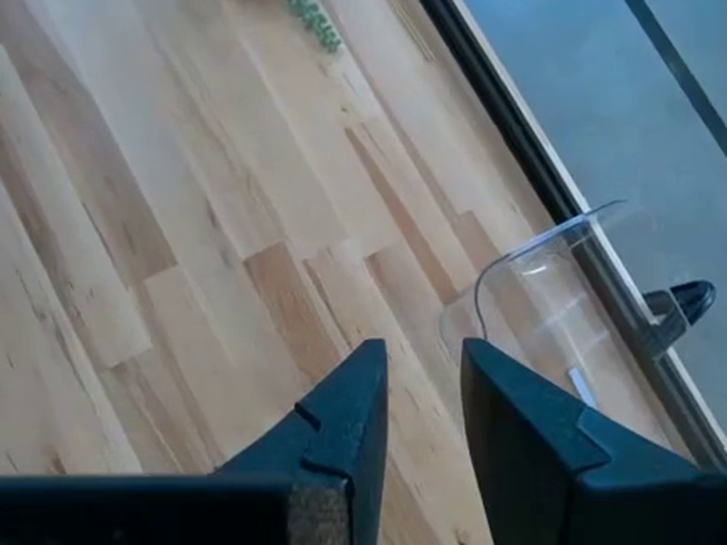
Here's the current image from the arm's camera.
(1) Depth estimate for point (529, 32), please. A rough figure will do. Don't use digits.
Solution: One hundred sixty-two centimetres
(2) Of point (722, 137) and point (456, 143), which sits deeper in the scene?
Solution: Point (722, 137)
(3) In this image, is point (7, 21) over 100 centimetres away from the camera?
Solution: No
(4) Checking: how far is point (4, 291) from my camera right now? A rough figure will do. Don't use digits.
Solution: Forty-one centimetres
